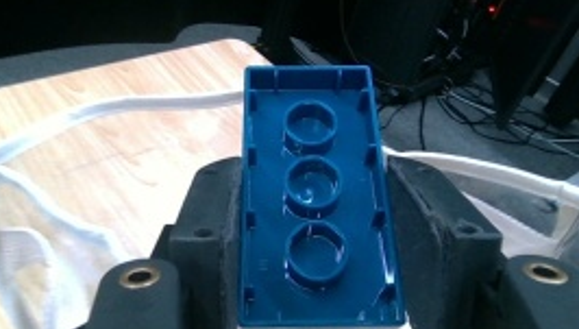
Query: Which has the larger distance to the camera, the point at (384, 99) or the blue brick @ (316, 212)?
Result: The point at (384, 99) is the farther one.
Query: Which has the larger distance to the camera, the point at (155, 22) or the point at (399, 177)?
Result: The point at (155, 22) is the farther one.
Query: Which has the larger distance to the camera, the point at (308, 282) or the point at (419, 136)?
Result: The point at (419, 136) is the farther one.
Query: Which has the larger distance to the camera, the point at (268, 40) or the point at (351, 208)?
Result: The point at (268, 40) is the farther one.
